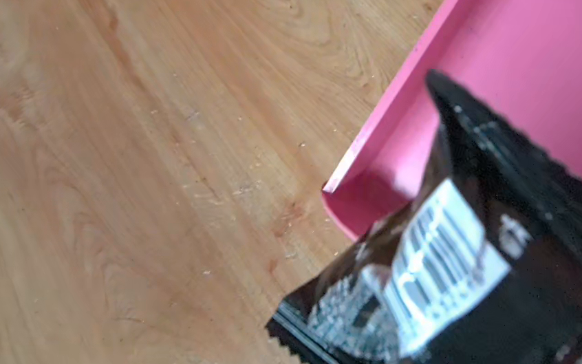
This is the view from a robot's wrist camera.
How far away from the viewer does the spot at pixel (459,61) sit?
The spot at pixel (459,61) sits 7.5 in from the camera.
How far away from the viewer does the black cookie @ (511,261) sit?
The black cookie @ (511,261) sits 2.4 in from the camera.
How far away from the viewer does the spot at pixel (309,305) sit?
The spot at pixel (309,305) sits 4.2 in from the camera.
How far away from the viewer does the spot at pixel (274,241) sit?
The spot at pixel (274,241) sits 12.9 in from the camera.
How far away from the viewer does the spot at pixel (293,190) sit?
The spot at pixel (293,190) sits 13.0 in from the camera.
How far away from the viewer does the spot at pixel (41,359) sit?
The spot at pixel (41,359) sits 14.4 in from the camera.
